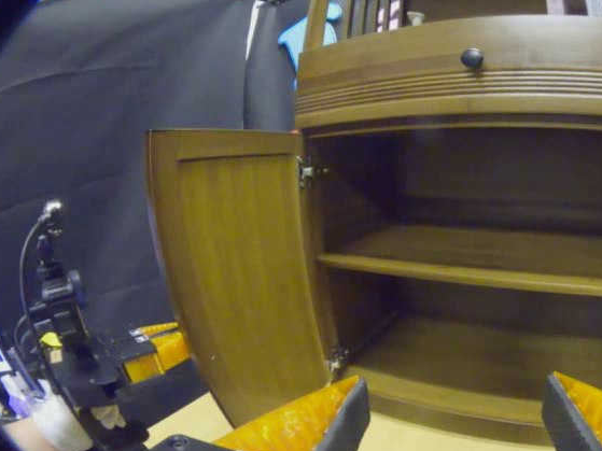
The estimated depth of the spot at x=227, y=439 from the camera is 9.6 centimetres.
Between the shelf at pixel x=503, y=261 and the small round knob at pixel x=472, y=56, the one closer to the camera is the small round knob.
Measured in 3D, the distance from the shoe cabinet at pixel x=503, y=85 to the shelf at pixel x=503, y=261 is 28.0 centimetres.
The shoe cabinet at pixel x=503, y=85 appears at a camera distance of 30.4 centimetres.
